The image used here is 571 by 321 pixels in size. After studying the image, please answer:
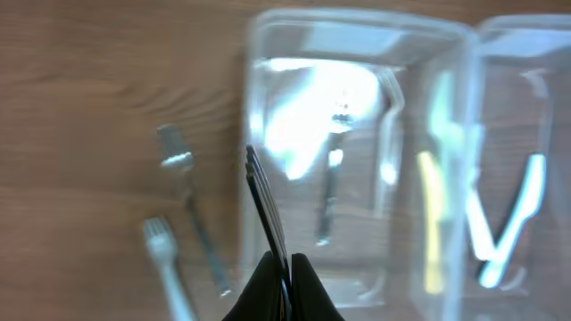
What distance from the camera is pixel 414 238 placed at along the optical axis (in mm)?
355

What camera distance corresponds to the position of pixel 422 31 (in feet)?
0.795

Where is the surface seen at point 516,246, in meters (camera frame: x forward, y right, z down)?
(0.370, 0.296, 0.110)

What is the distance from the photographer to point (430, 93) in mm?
338

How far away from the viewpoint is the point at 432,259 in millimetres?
357

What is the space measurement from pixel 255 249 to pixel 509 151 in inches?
13.18

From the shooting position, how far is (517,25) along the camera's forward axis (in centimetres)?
24.4

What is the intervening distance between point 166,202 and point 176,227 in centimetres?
3.1

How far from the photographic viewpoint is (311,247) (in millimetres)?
347

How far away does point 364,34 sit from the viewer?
0.255 m

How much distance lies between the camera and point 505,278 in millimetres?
372

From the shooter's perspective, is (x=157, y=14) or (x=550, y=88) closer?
(x=157, y=14)

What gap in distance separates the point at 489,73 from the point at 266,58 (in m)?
0.266

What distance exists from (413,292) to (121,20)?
1.520ft

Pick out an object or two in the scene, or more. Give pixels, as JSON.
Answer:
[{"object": "held fork", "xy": [266, 201]}]

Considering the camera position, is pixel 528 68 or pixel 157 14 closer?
pixel 157 14

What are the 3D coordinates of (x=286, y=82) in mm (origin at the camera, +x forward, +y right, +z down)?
(326, 0, -89)

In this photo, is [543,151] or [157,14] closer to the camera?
[157,14]
